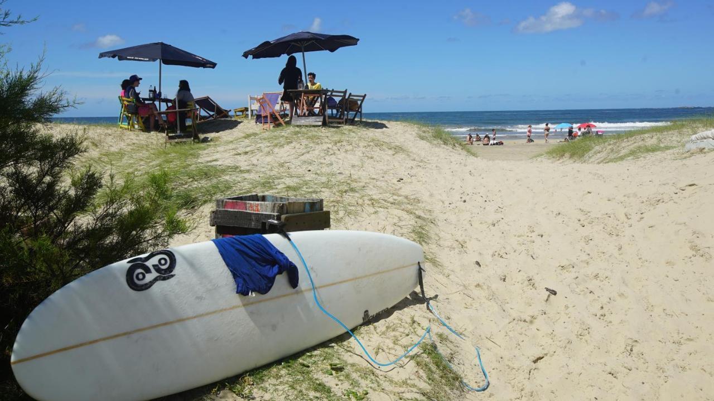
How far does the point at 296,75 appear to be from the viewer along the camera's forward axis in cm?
1205

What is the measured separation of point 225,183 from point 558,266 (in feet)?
14.4

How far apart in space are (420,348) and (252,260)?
156 centimetres

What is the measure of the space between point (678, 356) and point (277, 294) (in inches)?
145

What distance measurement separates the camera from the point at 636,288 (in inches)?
215

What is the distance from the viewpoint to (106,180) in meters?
6.75

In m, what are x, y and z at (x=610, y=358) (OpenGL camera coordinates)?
(2.29, -1.42, -4.65)

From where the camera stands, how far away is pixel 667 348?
4746 millimetres

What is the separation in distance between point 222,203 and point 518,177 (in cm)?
534

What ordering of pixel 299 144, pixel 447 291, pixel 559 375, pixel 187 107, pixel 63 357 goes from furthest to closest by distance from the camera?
1. pixel 187 107
2. pixel 299 144
3. pixel 447 291
4. pixel 559 375
5. pixel 63 357

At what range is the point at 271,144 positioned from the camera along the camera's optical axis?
9.50 metres

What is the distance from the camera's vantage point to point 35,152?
11.8 feet

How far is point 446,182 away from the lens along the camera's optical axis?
8.34 m

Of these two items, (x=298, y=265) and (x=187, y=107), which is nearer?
(x=298, y=265)

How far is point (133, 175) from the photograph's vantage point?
7.56 m

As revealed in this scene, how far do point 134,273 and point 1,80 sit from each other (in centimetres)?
148

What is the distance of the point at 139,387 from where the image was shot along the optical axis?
318 cm

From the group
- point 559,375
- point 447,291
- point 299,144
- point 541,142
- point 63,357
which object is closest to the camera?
point 63,357

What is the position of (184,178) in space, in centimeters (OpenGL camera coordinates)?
(-241, 31, -721)

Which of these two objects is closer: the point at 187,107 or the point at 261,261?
the point at 261,261

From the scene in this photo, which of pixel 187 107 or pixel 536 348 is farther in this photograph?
pixel 187 107

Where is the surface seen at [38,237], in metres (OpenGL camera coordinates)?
(-2.18, -0.25, -3.52)

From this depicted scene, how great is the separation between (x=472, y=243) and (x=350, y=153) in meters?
3.45
